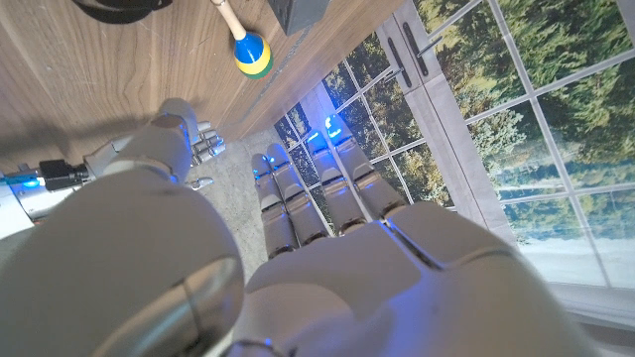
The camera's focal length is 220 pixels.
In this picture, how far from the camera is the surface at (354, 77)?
It's about 66.7 cm away.

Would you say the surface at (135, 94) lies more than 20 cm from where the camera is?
Yes

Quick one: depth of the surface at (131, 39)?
Its depth is about 24.4 cm.

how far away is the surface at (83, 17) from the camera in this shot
Looks like 20.0 cm.

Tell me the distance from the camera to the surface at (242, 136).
Maybe 92.1 cm.

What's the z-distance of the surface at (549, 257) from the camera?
Its depth is about 49.8 cm.

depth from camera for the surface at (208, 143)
42.5 cm.

